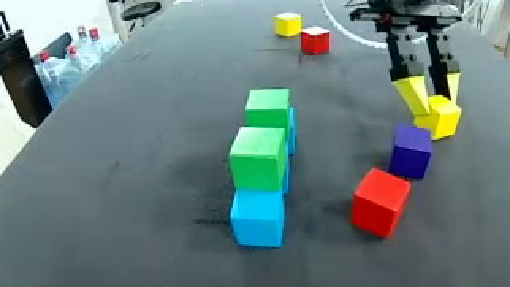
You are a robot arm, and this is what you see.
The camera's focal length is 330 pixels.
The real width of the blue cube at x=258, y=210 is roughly 3 cm.
